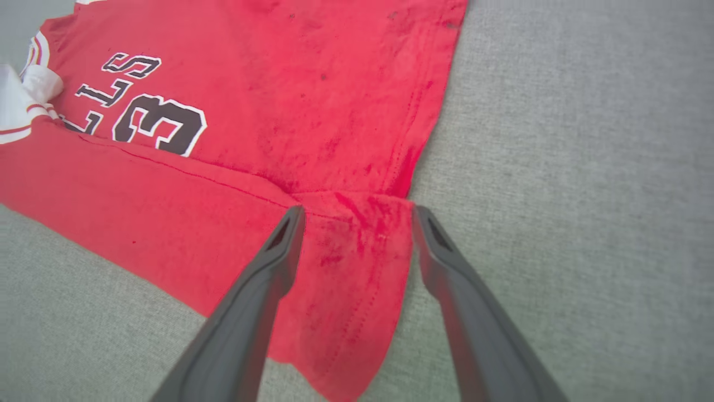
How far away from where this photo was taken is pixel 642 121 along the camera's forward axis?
13.1 centimetres

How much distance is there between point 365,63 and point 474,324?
0.157 meters

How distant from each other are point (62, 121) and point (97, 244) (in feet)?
0.417

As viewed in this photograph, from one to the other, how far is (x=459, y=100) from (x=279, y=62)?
0.121 metres

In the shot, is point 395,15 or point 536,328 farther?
point 395,15

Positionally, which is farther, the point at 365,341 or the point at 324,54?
the point at 324,54

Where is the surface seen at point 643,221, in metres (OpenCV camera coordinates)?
(0.128, 0.011, 0.115)

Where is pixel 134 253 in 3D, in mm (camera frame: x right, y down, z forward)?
(-134, 34, 163)

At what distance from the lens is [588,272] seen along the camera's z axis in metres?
0.113

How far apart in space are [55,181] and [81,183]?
0.029 m

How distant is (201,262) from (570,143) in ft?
0.671

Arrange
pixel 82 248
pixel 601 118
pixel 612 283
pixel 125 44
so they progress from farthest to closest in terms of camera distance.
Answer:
pixel 125 44
pixel 82 248
pixel 601 118
pixel 612 283

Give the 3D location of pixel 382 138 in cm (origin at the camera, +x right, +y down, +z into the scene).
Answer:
(1.5, -3.2, 14.9)

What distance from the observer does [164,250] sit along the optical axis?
6.26 inches

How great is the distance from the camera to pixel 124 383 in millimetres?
142

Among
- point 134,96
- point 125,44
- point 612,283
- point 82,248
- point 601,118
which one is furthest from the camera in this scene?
point 125,44

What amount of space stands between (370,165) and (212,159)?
0.322 feet

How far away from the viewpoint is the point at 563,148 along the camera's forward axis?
0.133 meters

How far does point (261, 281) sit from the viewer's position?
2.93 inches

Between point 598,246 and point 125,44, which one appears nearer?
point 598,246

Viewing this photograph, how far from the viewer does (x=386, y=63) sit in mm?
168

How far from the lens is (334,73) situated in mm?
172

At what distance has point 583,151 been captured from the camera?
0.130 metres
